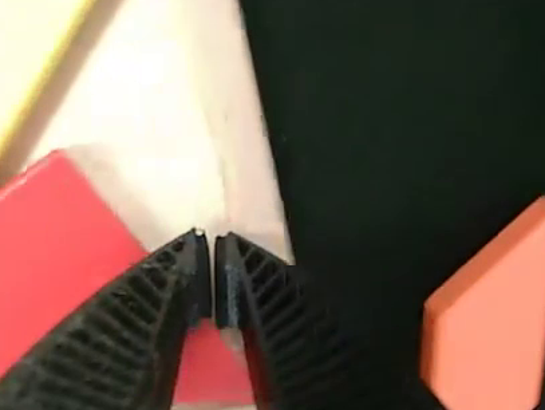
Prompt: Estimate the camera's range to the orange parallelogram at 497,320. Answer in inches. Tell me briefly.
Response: 5.0 inches or so.

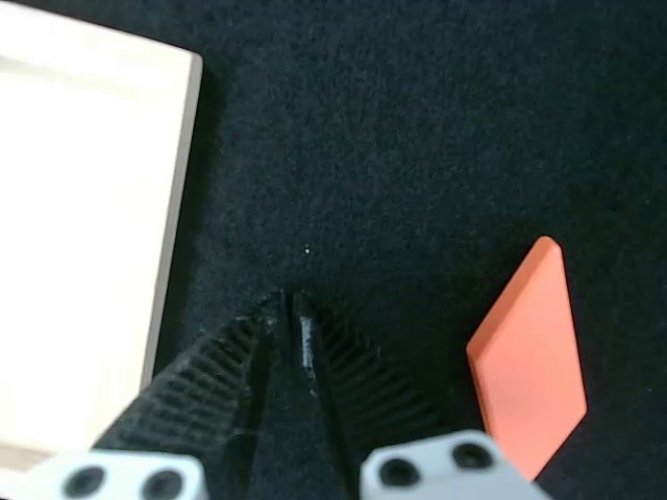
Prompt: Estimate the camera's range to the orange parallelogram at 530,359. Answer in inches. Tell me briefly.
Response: 4.5 inches or so.

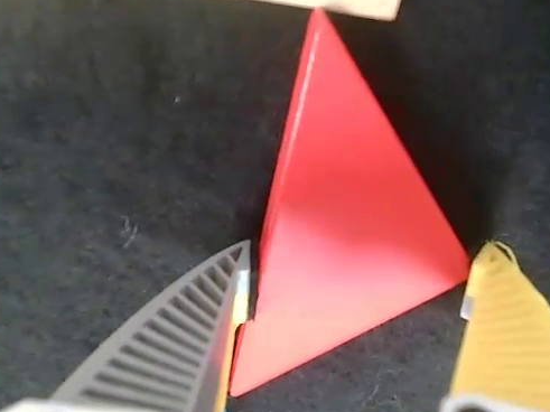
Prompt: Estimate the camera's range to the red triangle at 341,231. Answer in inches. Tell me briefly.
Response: 4.6 inches or so.

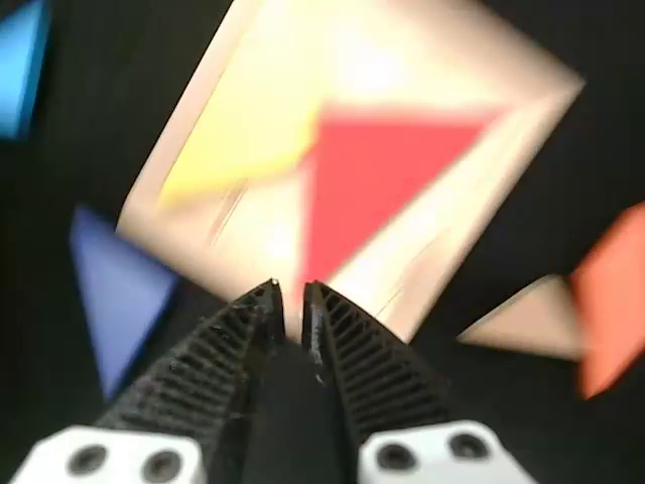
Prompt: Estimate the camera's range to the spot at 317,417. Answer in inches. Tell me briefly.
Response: 7.3 inches or so.

